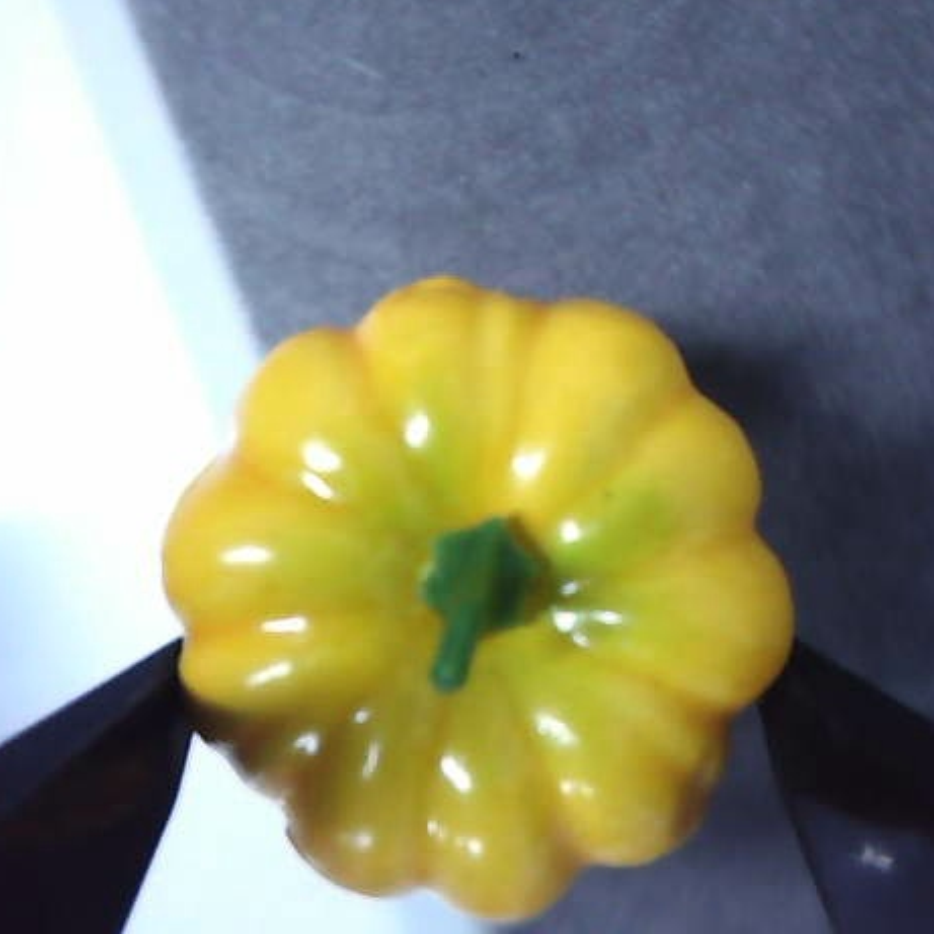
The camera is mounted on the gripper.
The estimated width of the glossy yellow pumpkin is 6.7 centimetres.
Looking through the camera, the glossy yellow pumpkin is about 8.9 centimetres away.
